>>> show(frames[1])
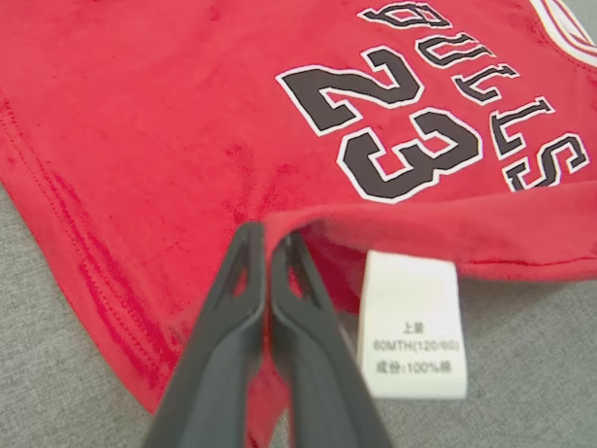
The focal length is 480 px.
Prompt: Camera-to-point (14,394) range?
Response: 146 mm

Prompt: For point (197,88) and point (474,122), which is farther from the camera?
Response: point (474,122)

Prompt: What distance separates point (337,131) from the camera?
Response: 240 mm

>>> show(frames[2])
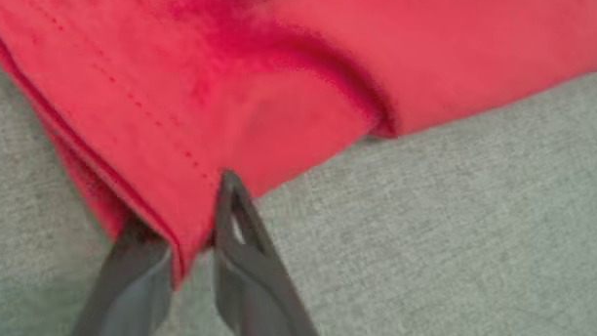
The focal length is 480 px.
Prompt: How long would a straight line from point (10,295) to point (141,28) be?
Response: 65 mm

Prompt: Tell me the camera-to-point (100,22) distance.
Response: 98 mm

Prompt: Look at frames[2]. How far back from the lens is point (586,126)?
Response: 218 mm

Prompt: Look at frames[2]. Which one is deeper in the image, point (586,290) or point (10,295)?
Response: point (586,290)

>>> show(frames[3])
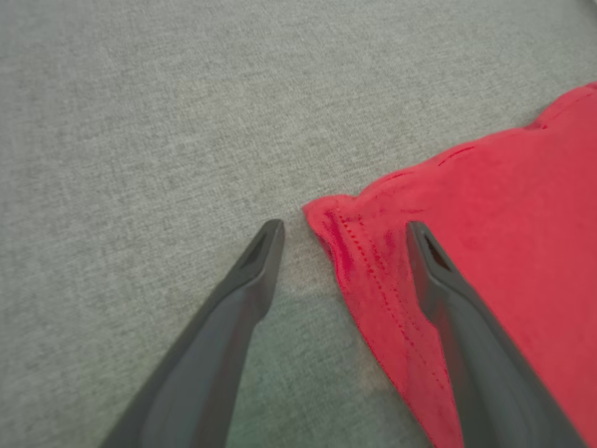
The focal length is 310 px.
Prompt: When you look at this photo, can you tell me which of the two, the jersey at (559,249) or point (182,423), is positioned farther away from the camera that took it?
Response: the jersey at (559,249)

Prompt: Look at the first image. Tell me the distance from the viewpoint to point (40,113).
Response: 196 mm

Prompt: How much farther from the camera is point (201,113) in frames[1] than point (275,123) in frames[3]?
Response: 92 mm

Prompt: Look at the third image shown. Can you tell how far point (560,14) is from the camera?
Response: 183 mm

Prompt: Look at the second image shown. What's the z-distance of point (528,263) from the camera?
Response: 178 mm

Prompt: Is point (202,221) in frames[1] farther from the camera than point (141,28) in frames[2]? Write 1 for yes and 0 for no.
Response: 1

